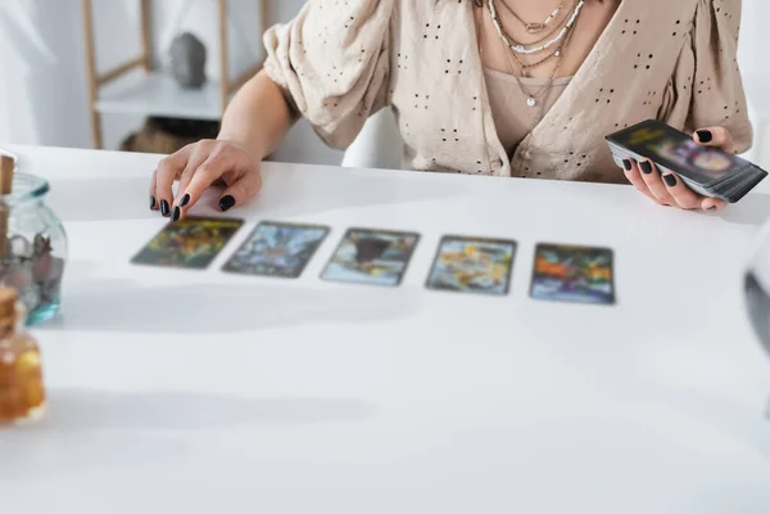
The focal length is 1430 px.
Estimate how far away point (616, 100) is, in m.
1.659
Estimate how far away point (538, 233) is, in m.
1.403
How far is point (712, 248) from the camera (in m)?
1.386
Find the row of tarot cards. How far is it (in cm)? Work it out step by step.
Position in the image: (386, 260)
Opposite edges: (152, 240), (610, 275)
Size in pixels = sqrt((610 - 152)^2 + (275 - 240)^2) = 459 px
True size ≈ 43.0 cm
Depth = focal length * true size / size in pixels = 1430 * 43.0 / 459 = 134.0 cm
